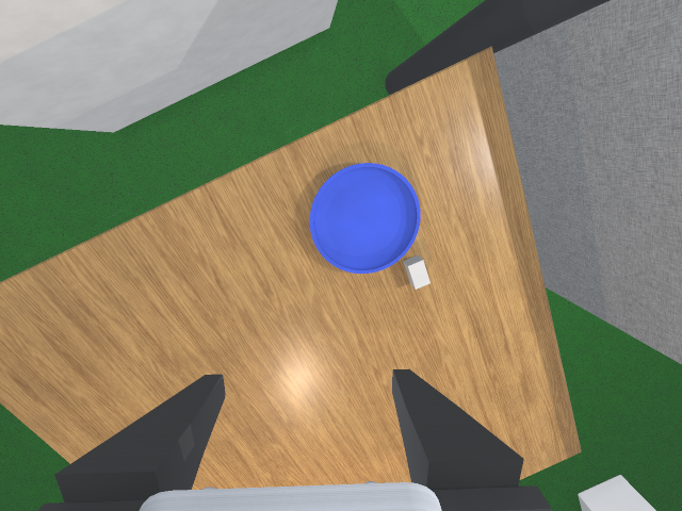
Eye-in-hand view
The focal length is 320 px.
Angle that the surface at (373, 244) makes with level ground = 0°
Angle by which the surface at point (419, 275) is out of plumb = 90°
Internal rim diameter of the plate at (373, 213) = 14 centimetres
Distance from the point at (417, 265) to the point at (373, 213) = 9 centimetres
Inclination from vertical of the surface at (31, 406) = 90°
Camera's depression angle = 69°
